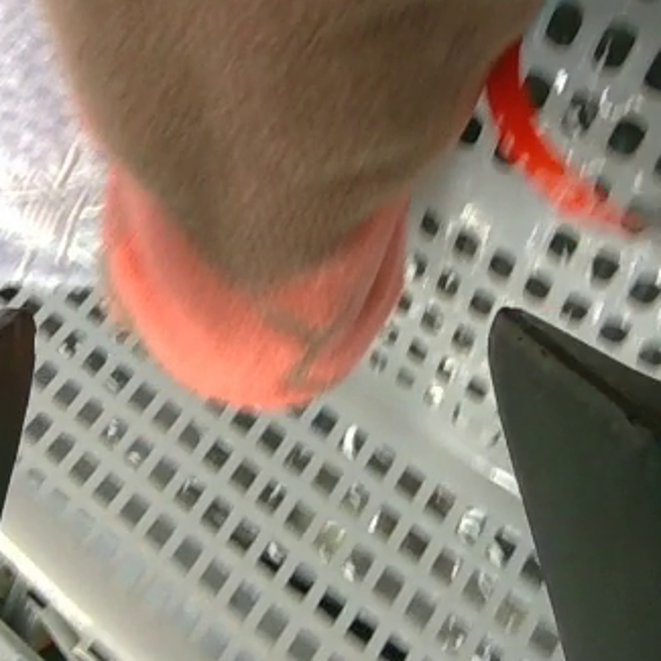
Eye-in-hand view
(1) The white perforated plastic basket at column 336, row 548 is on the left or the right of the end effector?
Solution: Easy: right.
